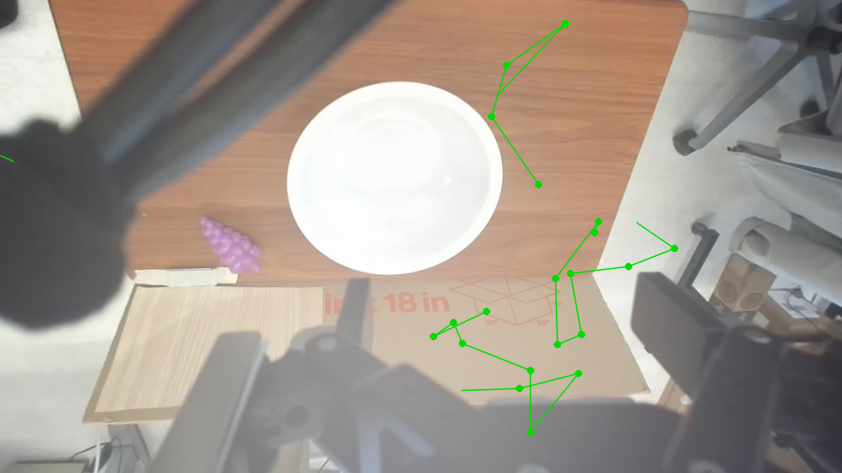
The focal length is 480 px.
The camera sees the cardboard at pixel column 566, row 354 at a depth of 571 mm.
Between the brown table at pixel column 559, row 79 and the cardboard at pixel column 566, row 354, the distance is 313 mm.
